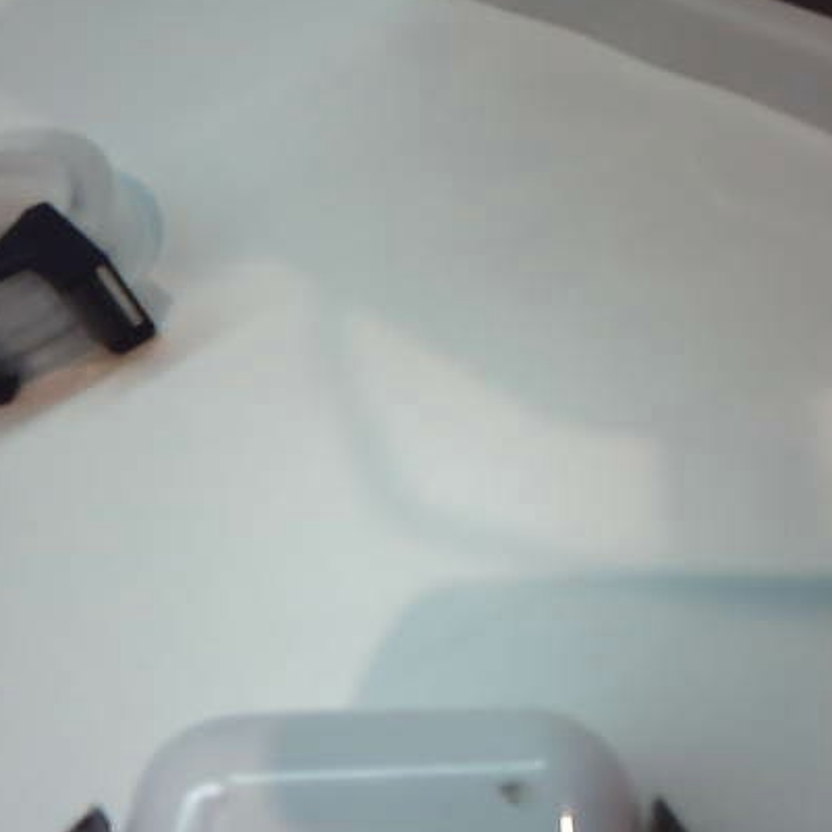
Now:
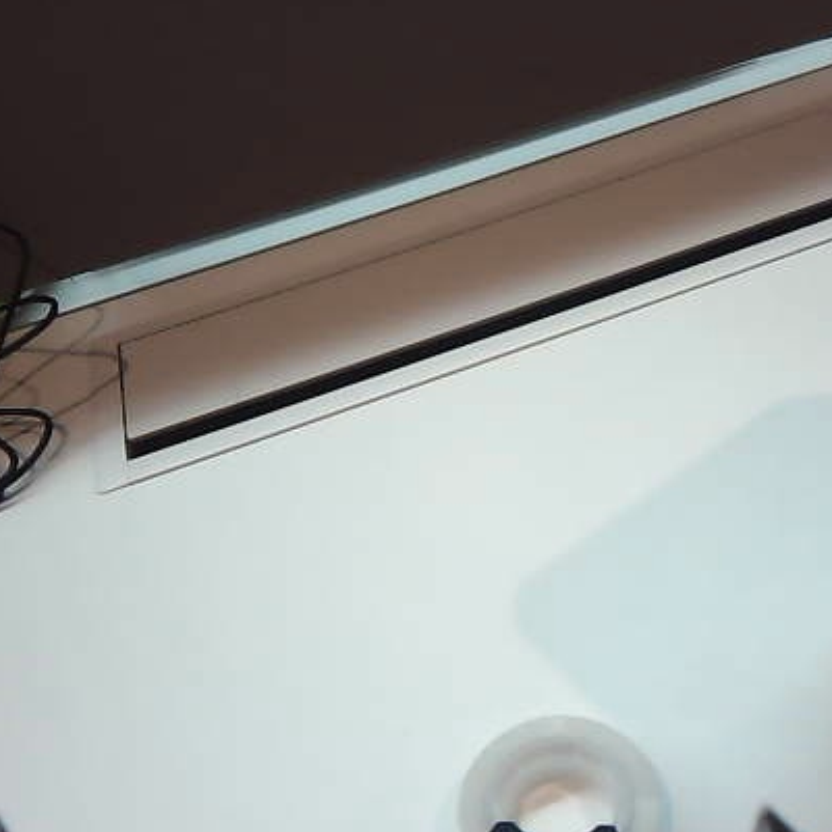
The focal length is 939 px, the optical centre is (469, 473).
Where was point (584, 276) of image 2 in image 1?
out of view
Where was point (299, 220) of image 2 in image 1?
out of view
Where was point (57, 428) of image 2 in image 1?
out of view
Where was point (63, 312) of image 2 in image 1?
out of view
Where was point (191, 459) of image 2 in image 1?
out of view
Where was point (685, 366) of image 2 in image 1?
out of view
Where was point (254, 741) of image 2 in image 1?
out of view
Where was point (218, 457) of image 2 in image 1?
out of view
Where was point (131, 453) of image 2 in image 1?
out of view
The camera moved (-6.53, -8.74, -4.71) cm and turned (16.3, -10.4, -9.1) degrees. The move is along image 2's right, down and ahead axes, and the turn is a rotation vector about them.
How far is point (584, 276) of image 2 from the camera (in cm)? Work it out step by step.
In image 1: out of view, so can't triangulate
Depth by eye ≈ 41.9 cm
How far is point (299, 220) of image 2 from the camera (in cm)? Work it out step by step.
In image 1: out of view, so can't triangulate
Depth by eye ≈ 48.7 cm
